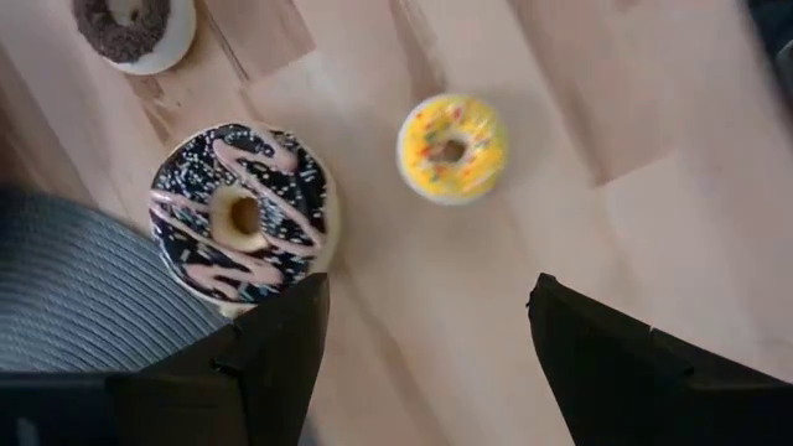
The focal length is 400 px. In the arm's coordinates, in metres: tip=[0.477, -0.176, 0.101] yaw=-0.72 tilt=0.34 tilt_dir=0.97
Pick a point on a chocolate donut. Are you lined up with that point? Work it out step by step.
Chocolate donut: at (238, 162)
Going straight down, the gripper lands at: (428, 264)
Error right in the picture ~ -0.077 m
Error up in the picture ~ 0.044 m
Picture right, in the arm's axes = (cos(yaw), sin(yaw)) = (cos(-0.72), sin(-0.72)) = (0.752, -0.659)
Picture up, in the arm's axes = (-sin(yaw), cos(yaw)) = (0.659, 0.752)
Move = error right * picture right + error up * picture up = -0.077 * (0.752, -0.659) + 0.044 * (0.659, 0.752) = (-0.029, 0.084) m
Target = tip + move = (0.477, -0.176) + (-0.029, 0.084) = (0.448, -0.092) m
Distance to move = sqrt((-0.029)**2 + 0.084**2) = 0.089 m
Lined up (within 0.02 m)? 0.089 >= 0.02, so no
